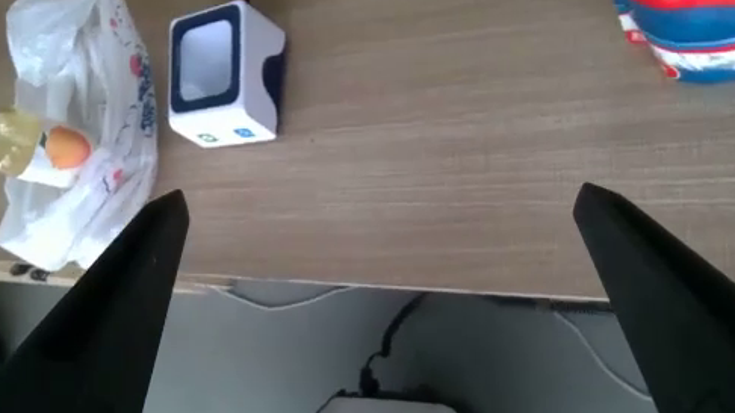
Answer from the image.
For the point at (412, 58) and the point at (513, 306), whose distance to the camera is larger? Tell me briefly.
It's the point at (513, 306).

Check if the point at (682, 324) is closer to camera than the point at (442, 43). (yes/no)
yes

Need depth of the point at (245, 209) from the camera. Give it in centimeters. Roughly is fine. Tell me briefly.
It's roughly 47cm from the lens.

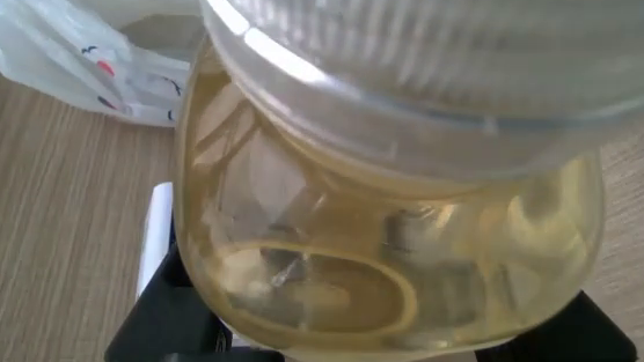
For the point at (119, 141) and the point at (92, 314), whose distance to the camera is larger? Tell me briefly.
It's the point at (119, 141).

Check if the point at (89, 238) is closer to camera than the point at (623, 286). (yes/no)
yes

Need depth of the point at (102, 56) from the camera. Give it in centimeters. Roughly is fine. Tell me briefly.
It's roughly 24cm from the lens.

